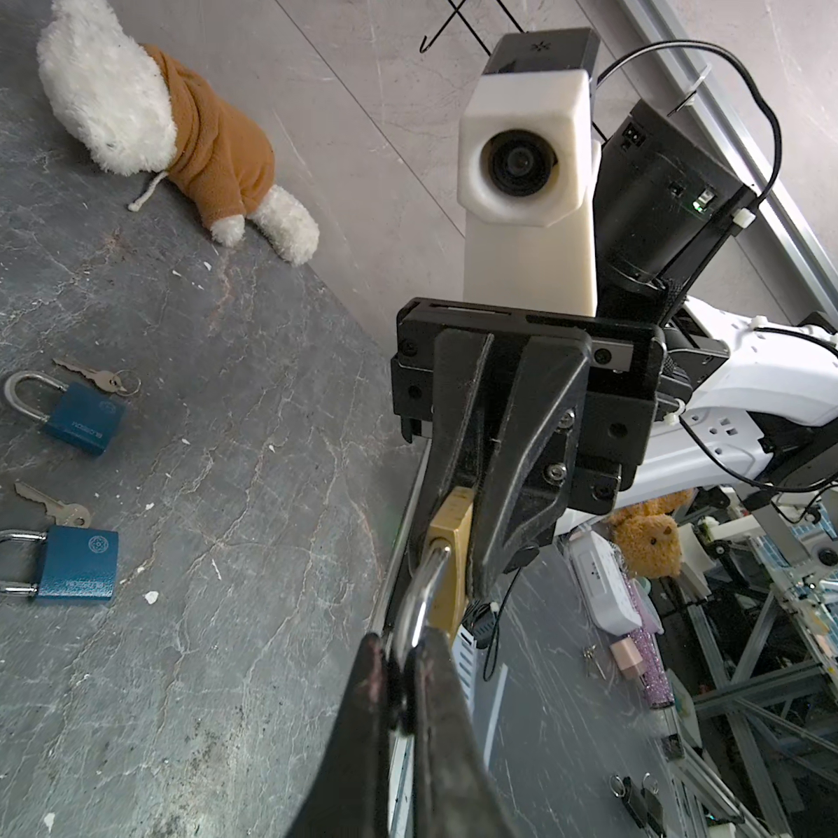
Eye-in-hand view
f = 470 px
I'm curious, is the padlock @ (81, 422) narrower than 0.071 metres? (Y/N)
Y
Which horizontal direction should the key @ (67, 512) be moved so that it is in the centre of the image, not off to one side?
right
